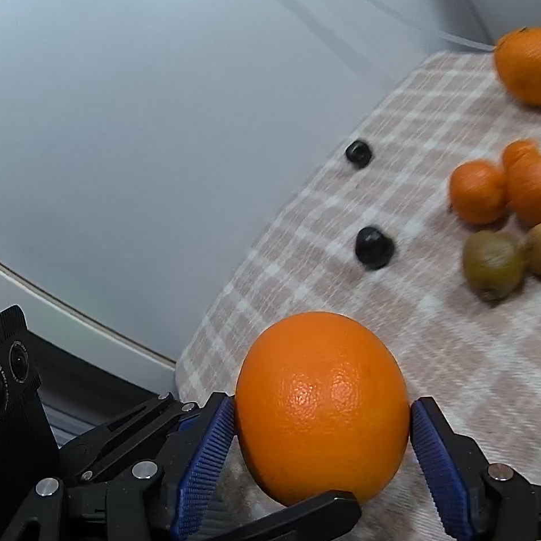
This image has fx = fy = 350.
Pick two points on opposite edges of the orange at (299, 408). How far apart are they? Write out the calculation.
Physical size ≈ 5.9 cm
Opposite edges: (235, 410), (409, 405)
Apparent size = √((409 − 235)² + (410 − 405)²) = 174 px
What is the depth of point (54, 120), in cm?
19.9
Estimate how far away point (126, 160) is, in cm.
25.1
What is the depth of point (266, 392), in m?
0.11
